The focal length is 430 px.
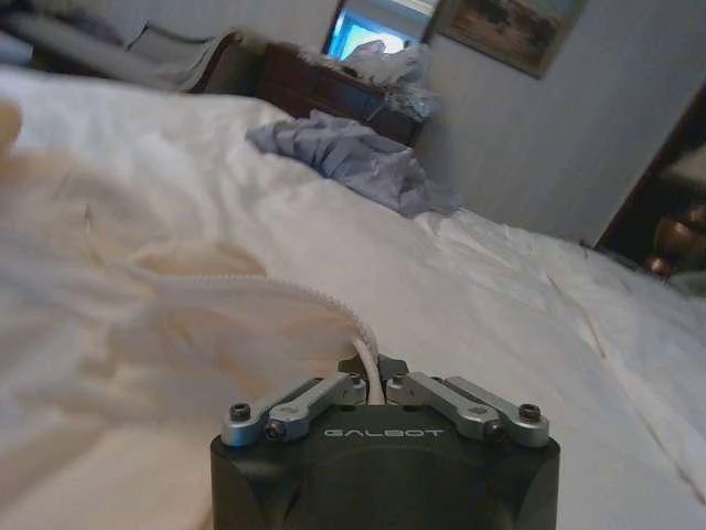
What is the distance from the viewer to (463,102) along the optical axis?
317.4 cm

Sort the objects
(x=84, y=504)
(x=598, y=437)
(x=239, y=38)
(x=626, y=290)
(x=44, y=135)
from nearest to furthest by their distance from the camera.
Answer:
(x=84, y=504) → (x=598, y=437) → (x=44, y=135) → (x=626, y=290) → (x=239, y=38)

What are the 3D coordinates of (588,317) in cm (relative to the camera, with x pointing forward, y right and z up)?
(70.5, 39.5, -8.1)

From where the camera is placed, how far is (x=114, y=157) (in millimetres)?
530

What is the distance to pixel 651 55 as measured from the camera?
9.395 feet

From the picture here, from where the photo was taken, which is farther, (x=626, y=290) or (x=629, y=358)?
(x=626, y=290)

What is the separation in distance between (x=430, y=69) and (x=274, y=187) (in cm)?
289.2

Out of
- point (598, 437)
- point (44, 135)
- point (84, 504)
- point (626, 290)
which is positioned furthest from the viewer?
point (626, 290)

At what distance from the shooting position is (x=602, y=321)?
68.5cm

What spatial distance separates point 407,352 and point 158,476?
9.58 inches

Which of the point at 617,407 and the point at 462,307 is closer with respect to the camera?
the point at 617,407

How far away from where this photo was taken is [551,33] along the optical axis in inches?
115.58

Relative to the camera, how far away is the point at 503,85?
10.137ft

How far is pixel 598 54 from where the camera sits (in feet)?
9.58

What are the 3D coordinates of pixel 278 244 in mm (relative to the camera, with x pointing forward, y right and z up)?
(519, -83, 28)

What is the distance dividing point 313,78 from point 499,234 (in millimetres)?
2019

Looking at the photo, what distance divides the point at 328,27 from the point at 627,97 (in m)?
2.18

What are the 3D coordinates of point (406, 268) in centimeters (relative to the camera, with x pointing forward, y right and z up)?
(59.5, 8.0, -0.1)

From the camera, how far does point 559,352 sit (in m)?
0.54

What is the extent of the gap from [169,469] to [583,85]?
11.657 feet

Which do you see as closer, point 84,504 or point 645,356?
point 84,504

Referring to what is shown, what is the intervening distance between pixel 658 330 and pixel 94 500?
0.76 m

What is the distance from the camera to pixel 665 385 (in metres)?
0.50
